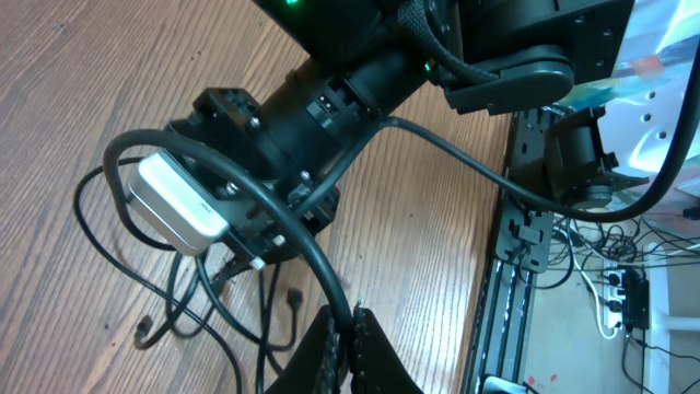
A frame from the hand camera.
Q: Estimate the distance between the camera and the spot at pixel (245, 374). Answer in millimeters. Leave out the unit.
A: 361
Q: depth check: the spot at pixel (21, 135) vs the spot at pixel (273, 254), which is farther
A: spot at pixel (21, 135)
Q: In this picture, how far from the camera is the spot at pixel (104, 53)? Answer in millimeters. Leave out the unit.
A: 430
